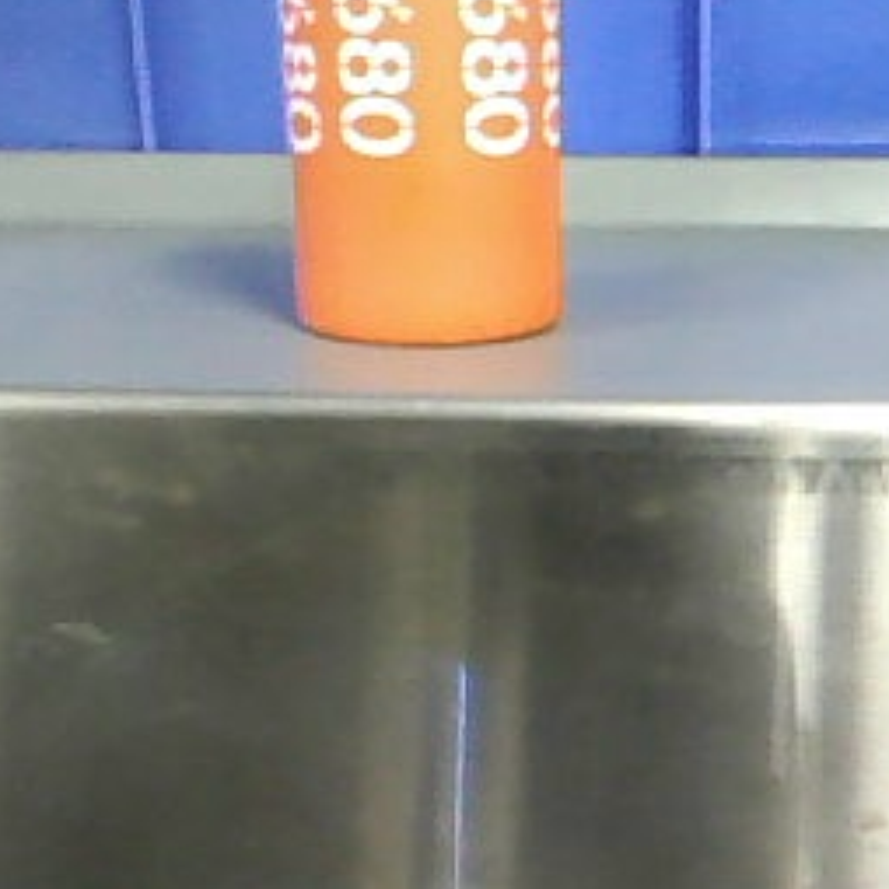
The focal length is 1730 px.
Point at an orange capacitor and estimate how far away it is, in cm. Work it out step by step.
Location: (414, 75)
Opposite edges: (285, 78), (558, 78)
Span in the image = 558 - 285 = 273 px
True span ~ 4.4 cm
Distance = focal length * true span / span in the image = 1730 * 4.4 / 273 = 27.9 cm
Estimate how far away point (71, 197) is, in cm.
42.9
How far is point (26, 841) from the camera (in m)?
0.210
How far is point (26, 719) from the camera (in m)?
0.201
